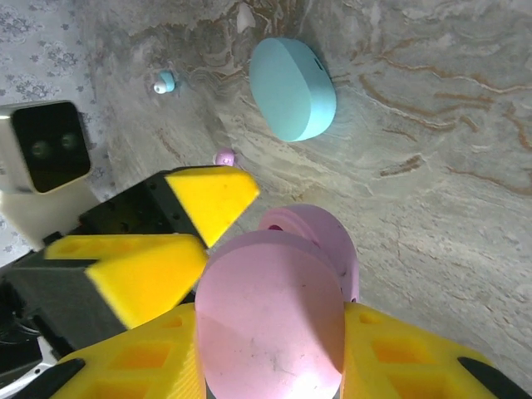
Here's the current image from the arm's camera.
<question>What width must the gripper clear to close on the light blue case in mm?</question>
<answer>43 millimeters</answer>
